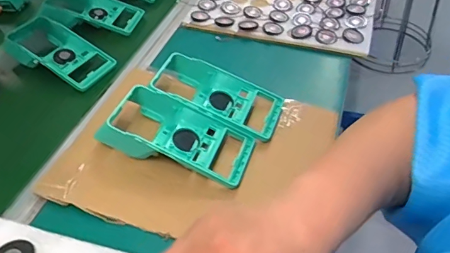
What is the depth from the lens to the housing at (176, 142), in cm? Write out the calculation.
Opposite edges: (112, 111), (247, 164)
Real size parallel to the image plane: about 17.9 cm
Size in pixels = sqrt((247 - 112)^2 + (164 - 111)^2) = 145 px
Focal length: about 430 px
Distance from the camera = focal length * real size / size in pixels = 430 * 17.9 / 145 = 53.1 cm
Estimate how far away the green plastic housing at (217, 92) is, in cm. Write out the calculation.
Opposite edges: (161, 64), (278, 122)
Real size parallel to the image plane: about 17.6 cm
Size in pixels = sqrt((278 - 161)^2 + (122 - 64)^2) = 131 px
Distance from the camera = focal length * real size / size in pixels = 430 * 17.6 / 131 = 57.8 cm
